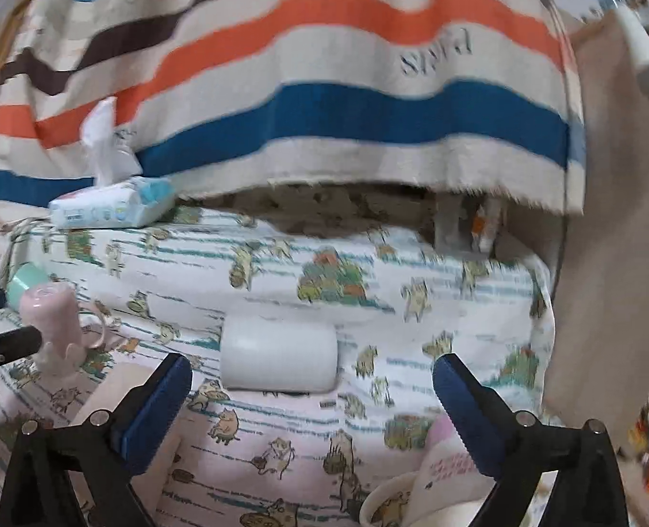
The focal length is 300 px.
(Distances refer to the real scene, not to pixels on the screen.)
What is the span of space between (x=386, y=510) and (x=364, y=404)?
148 mm

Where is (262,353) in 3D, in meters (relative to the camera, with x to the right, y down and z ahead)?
(-0.057, 0.084, 0.261)

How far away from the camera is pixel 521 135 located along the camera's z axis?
0.232m

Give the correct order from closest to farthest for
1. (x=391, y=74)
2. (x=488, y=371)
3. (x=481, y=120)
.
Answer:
(x=481, y=120)
(x=391, y=74)
(x=488, y=371)

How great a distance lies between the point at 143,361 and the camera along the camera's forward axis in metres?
0.297

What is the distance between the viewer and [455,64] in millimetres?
233

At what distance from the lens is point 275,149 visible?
0.956ft

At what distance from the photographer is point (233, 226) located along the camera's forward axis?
40.7 cm

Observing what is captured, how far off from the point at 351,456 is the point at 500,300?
0.262m

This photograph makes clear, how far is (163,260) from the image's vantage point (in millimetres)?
330

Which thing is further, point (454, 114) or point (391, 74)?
point (391, 74)

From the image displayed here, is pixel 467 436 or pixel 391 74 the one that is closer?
pixel 467 436

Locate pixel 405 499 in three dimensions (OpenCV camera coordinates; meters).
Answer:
(0.064, 0.177, 0.163)

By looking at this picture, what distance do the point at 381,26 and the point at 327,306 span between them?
355 millimetres

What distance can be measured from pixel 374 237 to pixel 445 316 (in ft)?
0.468

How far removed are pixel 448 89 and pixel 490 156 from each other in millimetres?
87

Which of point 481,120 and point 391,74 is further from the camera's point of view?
point 391,74

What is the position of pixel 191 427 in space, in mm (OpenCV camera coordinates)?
(-119, 148, 216)

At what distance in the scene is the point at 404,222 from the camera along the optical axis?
0.454 m

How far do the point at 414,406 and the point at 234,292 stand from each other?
0.257 metres

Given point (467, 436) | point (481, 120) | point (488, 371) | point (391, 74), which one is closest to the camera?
point (467, 436)

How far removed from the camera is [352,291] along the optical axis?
1.069ft

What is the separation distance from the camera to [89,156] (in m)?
0.335
